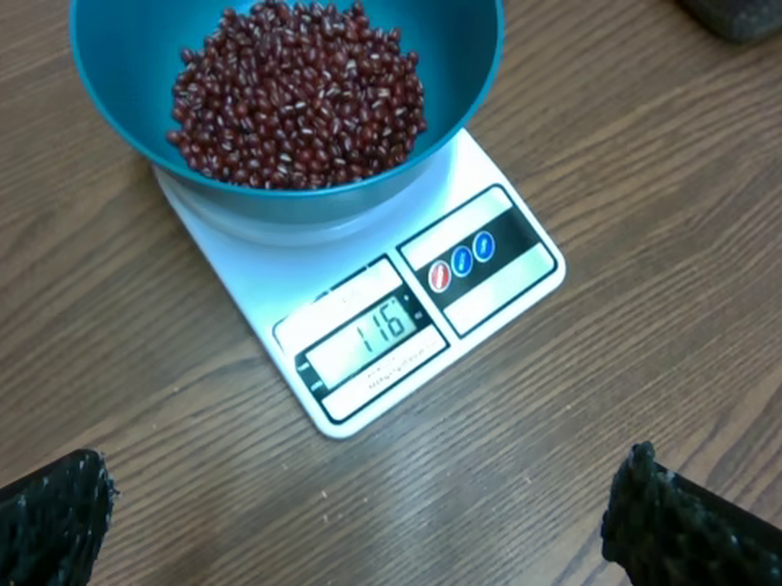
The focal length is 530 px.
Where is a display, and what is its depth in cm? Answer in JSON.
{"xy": [372, 334], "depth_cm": 25.3}
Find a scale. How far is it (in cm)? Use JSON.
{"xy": [372, 293], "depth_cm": 25.7}
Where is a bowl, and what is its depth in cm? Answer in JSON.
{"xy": [129, 33], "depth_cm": 22.6}
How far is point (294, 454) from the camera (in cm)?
25.2
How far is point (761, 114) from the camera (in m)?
0.328
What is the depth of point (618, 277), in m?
0.289
